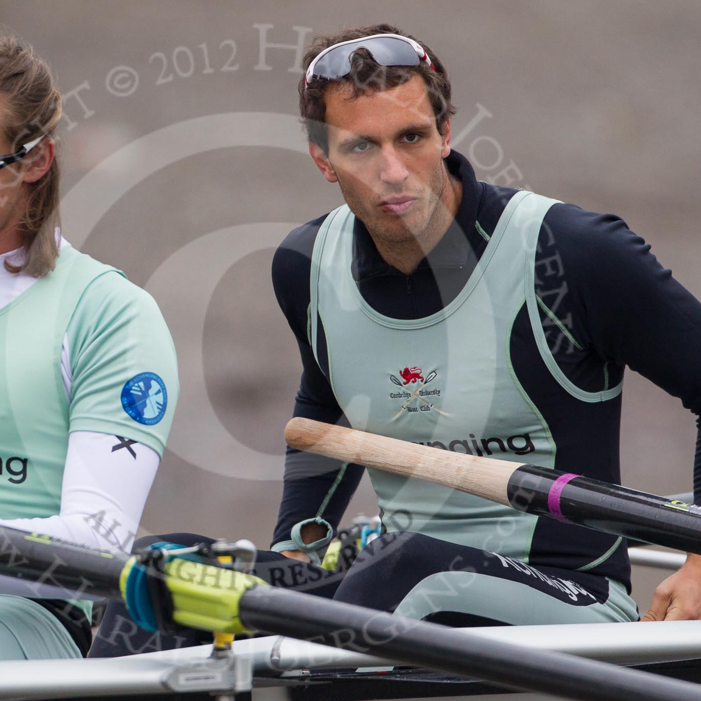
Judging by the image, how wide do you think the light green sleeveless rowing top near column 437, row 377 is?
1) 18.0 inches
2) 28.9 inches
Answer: 1) 18.0 inches
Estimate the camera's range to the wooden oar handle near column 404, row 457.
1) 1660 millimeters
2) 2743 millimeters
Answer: 2) 2743 millimeters
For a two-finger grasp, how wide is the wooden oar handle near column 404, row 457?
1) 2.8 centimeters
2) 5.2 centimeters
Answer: 2) 5.2 centimeters
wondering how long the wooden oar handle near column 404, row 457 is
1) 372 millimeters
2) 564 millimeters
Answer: 1) 372 millimeters
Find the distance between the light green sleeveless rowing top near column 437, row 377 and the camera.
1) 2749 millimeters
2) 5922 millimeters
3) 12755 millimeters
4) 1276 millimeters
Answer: 1) 2749 millimeters
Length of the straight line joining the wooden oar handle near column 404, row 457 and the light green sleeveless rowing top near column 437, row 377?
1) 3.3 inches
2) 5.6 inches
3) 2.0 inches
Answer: 2) 5.6 inches
